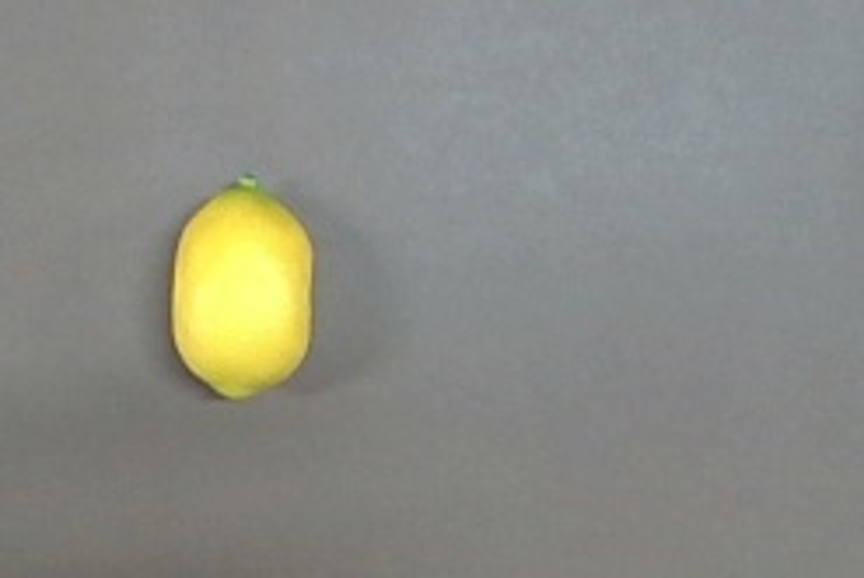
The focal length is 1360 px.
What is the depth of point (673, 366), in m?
0.616
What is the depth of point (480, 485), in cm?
62.3
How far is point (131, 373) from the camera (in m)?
0.616
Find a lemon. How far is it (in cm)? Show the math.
Pixel: (243, 246)
Endpoints: (243, 176), (243, 397)
Span in pixels = 397 − 176 = 221 px
Physical span ≈ 9.3 cm
Distance from the camera = focal length × physical span ÷ span in pixels = 1360 × 9.3 ÷ 221 = 57.2 cm
